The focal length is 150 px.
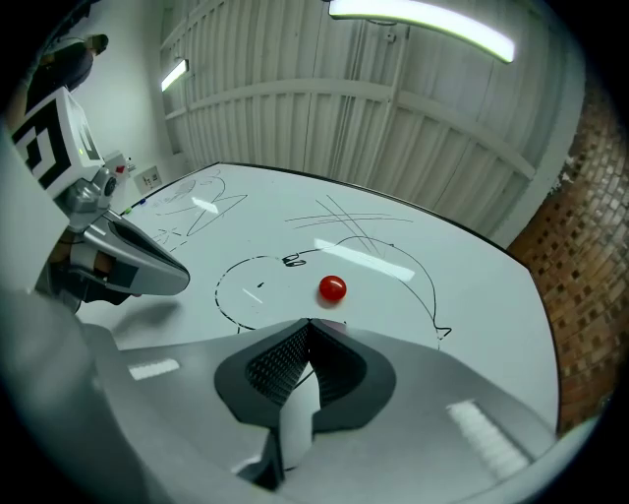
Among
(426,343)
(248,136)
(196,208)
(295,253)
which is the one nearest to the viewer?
(426,343)

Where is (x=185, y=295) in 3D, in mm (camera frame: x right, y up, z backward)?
(-150, -55, -138)

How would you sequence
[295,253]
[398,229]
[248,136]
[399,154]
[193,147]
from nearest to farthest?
1. [295,253]
2. [398,229]
3. [399,154]
4. [248,136]
5. [193,147]

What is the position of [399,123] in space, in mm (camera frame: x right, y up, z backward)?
(718, 1046, -924)

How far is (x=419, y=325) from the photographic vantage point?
129mm

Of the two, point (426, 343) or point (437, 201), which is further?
point (437, 201)

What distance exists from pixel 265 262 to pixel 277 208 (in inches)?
5.11

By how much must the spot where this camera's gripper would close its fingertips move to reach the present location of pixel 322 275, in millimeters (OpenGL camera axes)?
(18, 22, -66)

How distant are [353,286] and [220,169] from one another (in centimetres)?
59.5

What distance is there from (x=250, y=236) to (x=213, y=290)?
0.095 metres

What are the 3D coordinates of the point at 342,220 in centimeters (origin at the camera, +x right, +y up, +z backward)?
(5.0, 4.9, -25.3)

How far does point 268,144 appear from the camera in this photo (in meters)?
1.600

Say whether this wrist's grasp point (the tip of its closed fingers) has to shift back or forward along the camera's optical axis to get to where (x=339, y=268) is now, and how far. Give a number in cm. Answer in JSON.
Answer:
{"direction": "forward", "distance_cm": 7.4}

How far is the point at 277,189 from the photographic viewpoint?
33.1cm

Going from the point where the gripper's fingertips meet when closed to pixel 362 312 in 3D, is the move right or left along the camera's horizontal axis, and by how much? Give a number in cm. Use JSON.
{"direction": "right", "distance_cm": 5.7}

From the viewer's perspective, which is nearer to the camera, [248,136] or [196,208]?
[196,208]

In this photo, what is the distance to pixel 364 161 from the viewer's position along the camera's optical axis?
1.284 m

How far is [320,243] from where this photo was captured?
209mm

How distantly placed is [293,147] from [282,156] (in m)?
0.199

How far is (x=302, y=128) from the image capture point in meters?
1.318

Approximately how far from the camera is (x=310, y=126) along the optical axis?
1273 mm

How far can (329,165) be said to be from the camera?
4.820 feet

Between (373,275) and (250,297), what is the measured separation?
0.146m

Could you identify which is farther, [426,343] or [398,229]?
[398,229]

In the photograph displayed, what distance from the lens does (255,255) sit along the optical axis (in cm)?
18.8

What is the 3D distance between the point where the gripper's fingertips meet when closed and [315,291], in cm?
5.1

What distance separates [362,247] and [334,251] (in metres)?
0.042
